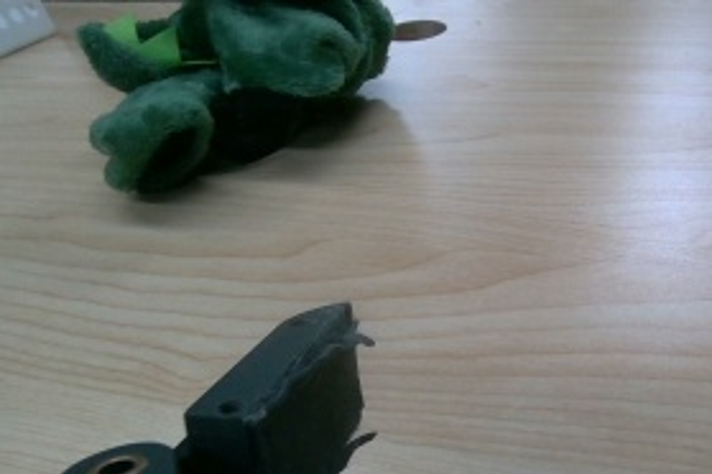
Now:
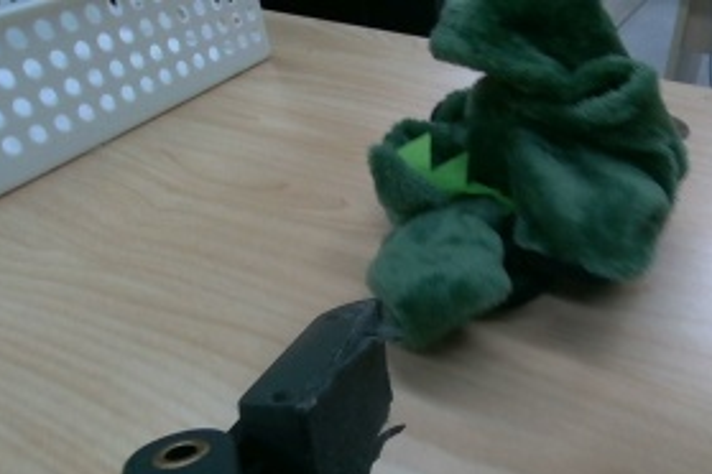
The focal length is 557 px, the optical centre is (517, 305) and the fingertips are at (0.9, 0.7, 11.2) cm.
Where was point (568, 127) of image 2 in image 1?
out of view
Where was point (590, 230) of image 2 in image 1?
[270, 57]
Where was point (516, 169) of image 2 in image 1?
[212, 27]
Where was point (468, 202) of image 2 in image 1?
[190, 74]
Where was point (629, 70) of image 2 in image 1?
out of view
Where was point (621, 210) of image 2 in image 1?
[294, 37]
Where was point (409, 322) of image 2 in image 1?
[115, 153]
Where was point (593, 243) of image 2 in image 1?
[272, 67]
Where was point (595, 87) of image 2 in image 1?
out of view
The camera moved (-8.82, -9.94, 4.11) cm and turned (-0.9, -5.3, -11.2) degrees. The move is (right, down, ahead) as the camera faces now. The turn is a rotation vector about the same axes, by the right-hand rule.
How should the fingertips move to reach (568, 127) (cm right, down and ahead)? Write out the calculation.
Same point in image 1: out of view, so can't triangulate
Estimated depth ≈ 21.0 cm
Right of the camera = (x - centre x) × depth / focal length = (568 - 517) × 21.0 / 557 = 1.9 cm
Down from the camera = (y - centre y) × depth / focal length = (127 - 305) × 21.0 / 557 = -6.7 cm
Offset = (right, down, depth) - fingertips = (1.9, -6.7, 21.0) - (0.9, 0.7, 11.2) = (1.0, -7.4, 9.8) cm
Is that point where the fingertips would close? no
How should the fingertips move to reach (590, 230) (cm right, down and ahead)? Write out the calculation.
Same point in image 1: (270, 57)
Lens distortion: small
With the camera's turn undone = (270, 57) rotated by (0.9, 5.3, 11.2) degrees = (379, 17)
Disparity in y = 17 - 230 = -213 px
Pixels from centre = 17 - 305 = -288 px
Depth = (focal length × move down - pixels from centre × move ahead) / disparity = (557 × (-9.94) - (-288) × 4.11) / (-213) = (-5536.58 - (-1183.68)) / (-213) = -4352.9 / (-213) = 20.4 cm
Right of the camera = (x - centre x) × depth / focal length = (590 - 517) × 20.4 / 557 = 2.7 cm
Down from the camera = (y - centre y) × depth / focal length = (230 - 305) × 20.4 / 557 = -2.7 cm
Offset = (right, down, depth) - fingertips = (2.7, -2.7, 20.4) - (0.9, 0.7, 11.2) = (1.8, -3.4, 9.2) cm
Is that point where the fingertips would close? no
